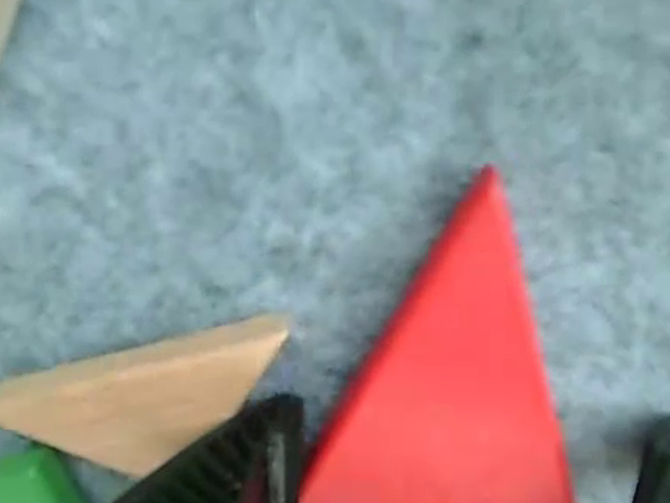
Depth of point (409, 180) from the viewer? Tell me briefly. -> Approximately 10.0 centimeters.
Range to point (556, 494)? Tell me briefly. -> Maybe 10.8 centimeters.
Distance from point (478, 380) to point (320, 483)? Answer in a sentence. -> My estimate is 2.9 centimeters.
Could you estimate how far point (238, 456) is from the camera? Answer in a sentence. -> It's about 10.1 centimeters away.
